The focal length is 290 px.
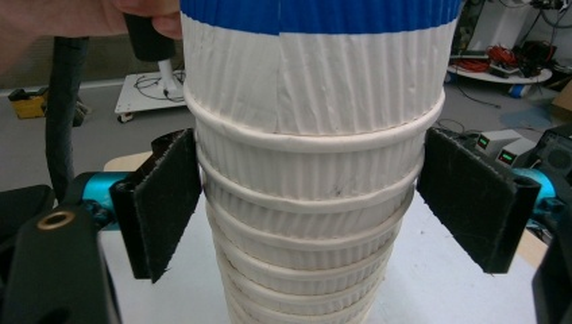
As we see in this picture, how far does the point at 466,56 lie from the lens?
2.715 metres

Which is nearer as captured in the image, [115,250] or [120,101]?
[115,250]

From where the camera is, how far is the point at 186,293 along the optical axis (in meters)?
0.328

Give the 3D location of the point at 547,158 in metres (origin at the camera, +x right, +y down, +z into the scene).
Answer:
(1.161, -0.013, 1.293)

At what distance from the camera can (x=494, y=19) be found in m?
2.654

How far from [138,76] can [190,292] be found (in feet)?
8.094

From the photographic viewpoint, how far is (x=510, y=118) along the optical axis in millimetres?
2190

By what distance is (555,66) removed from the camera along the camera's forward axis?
8.811 feet

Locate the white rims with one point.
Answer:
[310, 203]

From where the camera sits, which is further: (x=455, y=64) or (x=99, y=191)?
(x=455, y=64)

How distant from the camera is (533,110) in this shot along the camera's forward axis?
7.573 feet

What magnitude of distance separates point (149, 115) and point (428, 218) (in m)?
1.995

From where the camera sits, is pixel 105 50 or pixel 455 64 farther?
pixel 455 64

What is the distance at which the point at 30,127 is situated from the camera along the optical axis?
5.912ft

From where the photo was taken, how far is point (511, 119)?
7.145 ft

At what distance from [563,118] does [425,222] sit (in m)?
2.616

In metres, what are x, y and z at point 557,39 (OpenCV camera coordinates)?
(2.615, -1.170, 2.809)

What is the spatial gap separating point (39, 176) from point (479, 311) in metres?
1.836
